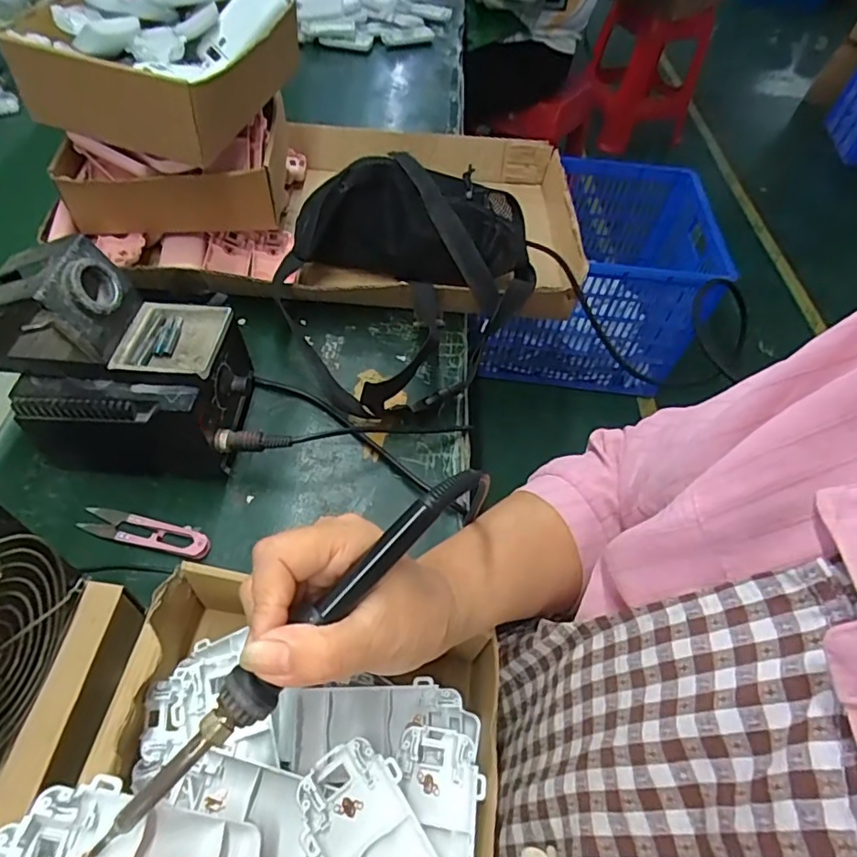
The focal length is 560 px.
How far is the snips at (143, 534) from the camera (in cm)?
42.1
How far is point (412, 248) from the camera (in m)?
0.496
